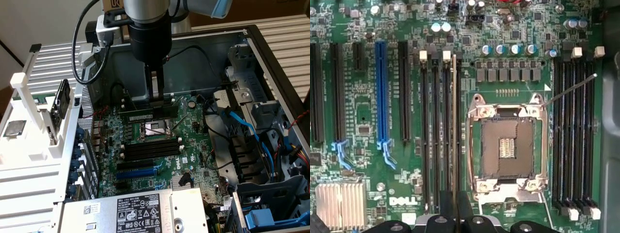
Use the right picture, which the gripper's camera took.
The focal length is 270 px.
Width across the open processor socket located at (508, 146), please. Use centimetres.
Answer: 7.7 centimetres.
